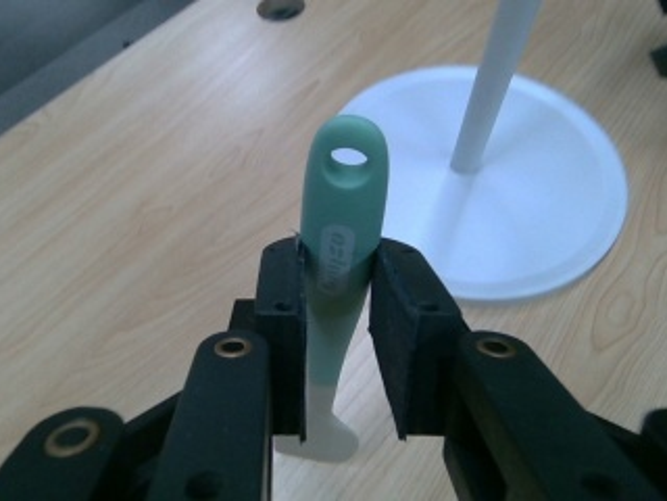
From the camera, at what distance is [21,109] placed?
1.234 m

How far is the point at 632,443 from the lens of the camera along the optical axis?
6.5 cm

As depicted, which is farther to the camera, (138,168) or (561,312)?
(138,168)

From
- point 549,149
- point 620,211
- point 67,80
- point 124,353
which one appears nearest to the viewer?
point 124,353

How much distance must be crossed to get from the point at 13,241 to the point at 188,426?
0.348 m

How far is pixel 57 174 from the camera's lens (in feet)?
1.150

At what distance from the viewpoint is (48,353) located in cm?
27.5

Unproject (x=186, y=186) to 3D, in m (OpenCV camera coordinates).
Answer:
(-0.113, -0.049, 0.340)

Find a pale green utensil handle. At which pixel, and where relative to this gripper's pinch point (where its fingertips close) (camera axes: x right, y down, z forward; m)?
(338,226), offset (0.002, -0.013, -0.017)

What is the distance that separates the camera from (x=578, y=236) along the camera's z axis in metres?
0.300

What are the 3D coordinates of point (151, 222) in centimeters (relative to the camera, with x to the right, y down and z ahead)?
(-13.5, -2.1, 32.5)

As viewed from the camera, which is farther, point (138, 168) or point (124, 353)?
point (138, 168)

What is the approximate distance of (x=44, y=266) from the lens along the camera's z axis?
0.308 m

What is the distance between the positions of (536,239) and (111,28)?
1.569 metres

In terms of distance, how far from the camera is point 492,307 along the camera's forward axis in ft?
0.938

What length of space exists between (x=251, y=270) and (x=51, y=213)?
170mm

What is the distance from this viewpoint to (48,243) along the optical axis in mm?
318
